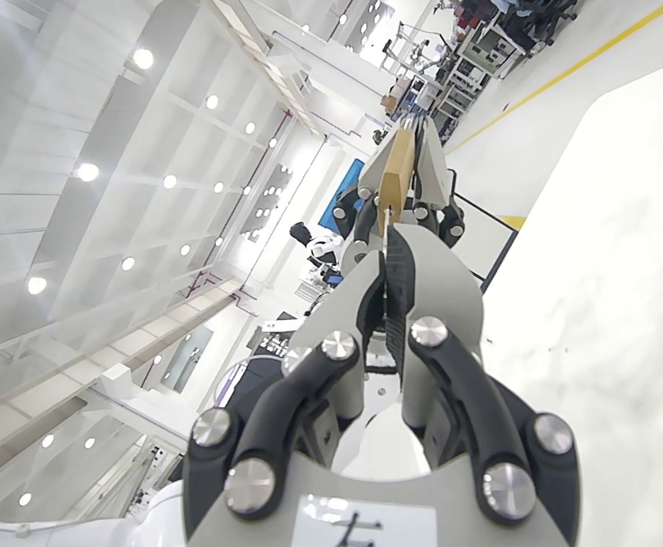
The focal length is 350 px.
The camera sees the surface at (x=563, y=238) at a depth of 40 cm.
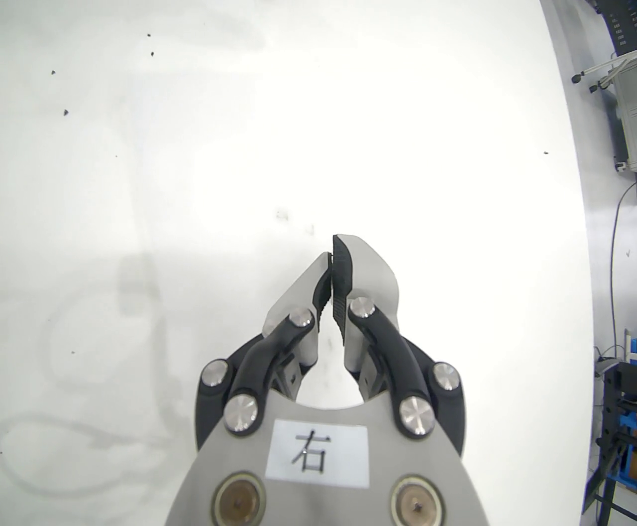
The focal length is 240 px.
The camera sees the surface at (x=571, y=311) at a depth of 25 cm.
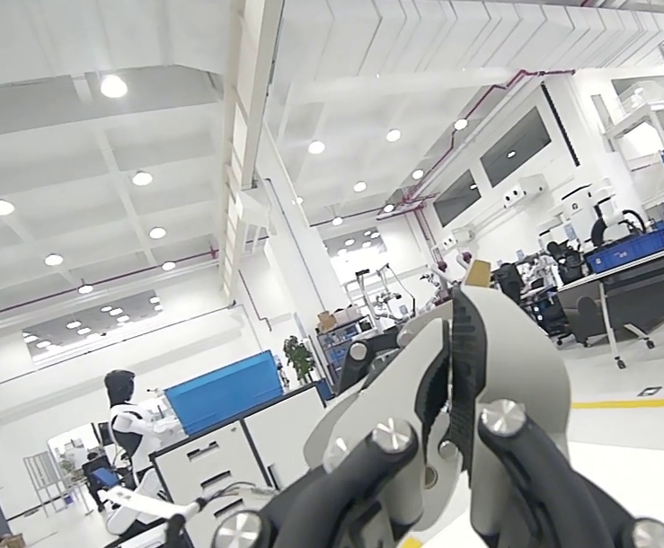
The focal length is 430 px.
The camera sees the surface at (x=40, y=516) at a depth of 647 cm.
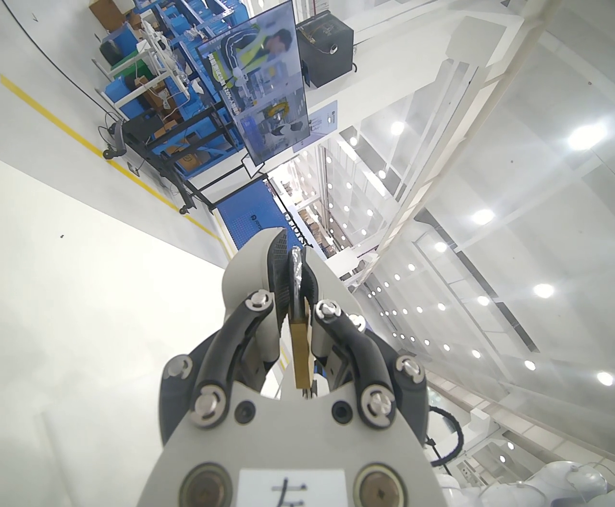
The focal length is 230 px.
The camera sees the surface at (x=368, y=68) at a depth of 314 cm.
